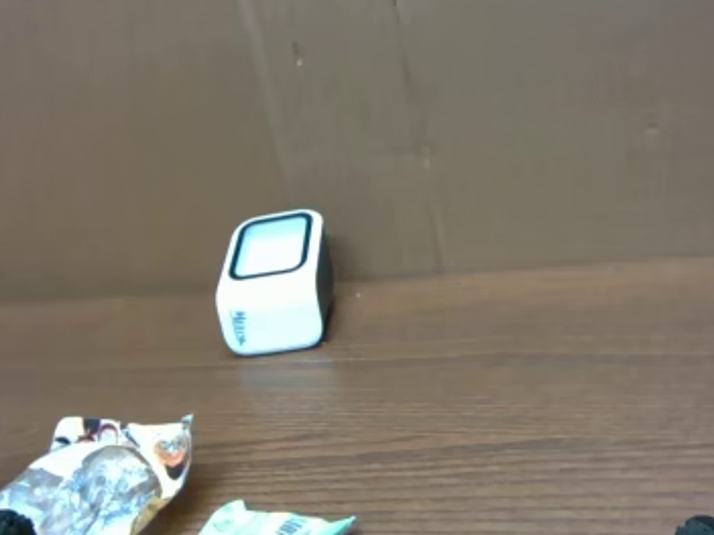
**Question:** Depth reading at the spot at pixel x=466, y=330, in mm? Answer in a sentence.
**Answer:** Seen from the camera, the spot at pixel x=466, y=330 lies at a depth of 544 mm.

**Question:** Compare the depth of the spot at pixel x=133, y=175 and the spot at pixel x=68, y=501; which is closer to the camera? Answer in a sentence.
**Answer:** Of the spot at pixel x=133, y=175 and the spot at pixel x=68, y=501, nearest the camera position is the spot at pixel x=68, y=501.

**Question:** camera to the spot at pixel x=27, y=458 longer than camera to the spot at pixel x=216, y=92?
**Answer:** No.

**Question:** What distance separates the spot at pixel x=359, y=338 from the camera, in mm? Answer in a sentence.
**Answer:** The spot at pixel x=359, y=338 has a depth from the camera of 568 mm.

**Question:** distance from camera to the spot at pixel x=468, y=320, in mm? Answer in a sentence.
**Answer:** From the viewpoint of this photo, the spot at pixel x=468, y=320 is 558 mm away.

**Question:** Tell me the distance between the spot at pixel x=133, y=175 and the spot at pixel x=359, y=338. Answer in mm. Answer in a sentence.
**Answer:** distance from the spot at pixel x=133, y=175 to the spot at pixel x=359, y=338 is roughly 347 mm

